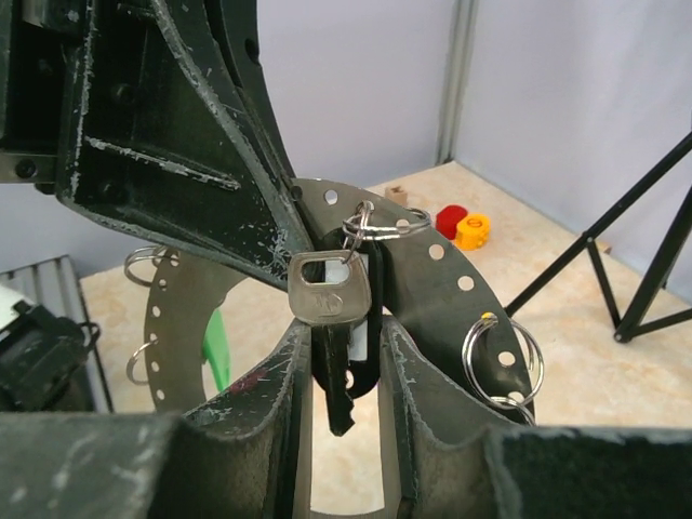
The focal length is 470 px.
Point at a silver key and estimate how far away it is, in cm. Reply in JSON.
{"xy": [327, 303], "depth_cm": 12.4}
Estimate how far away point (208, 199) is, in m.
0.140
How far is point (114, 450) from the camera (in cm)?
3.2
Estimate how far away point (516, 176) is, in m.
0.874
